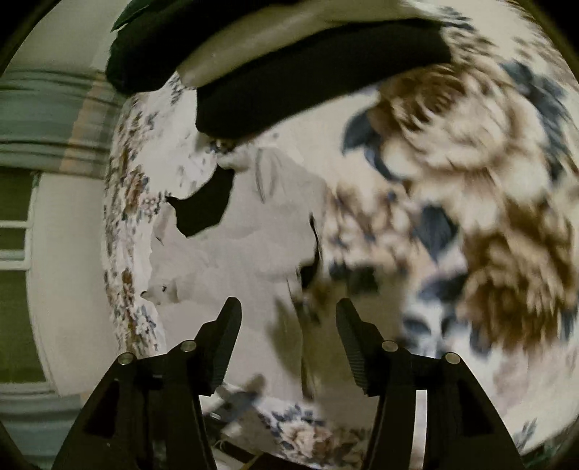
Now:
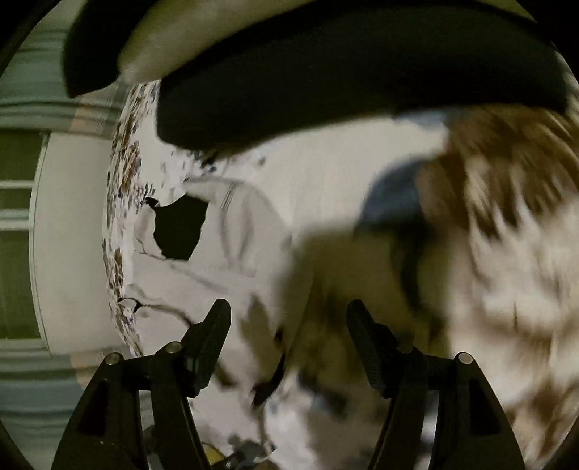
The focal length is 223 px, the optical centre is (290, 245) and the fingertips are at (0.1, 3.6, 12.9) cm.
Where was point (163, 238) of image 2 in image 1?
[188, 221]
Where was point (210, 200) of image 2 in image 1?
[243, 164]
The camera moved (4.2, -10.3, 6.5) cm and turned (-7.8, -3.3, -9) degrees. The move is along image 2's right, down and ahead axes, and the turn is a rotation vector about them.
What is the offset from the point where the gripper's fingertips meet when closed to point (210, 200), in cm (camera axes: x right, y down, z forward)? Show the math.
In image 1: (243, 164)
Lens distortion: small
With the camera's turn undone = (243, 164) rotated by (7.8, 3.3, 9) degrees = (270, 123)
Parallax in y = 123 - 200 = -77 px
Pixels from centre = 123 - 245 = -122 px
Depth = (focal length * move down - pixels from centre * move ahead) / parallax = (223 * (-10.3) - (-122) * 6.5) / (-77) = (-2296.9 - (-793)) / (-77) = -1503.9 / (-77) = 19.5 cm
Right of the camera ≈ -7.4 cm
Down from the camera ≈ -4.3 cm
From the fingertips = (right, down, depth) - fingertips = (-7.4, -4.3, 19.5) - (0.1, 3.6, 12.9) = (-7.5, -7.9, 6.6) cm
Would closing now pinch that exact spot? no
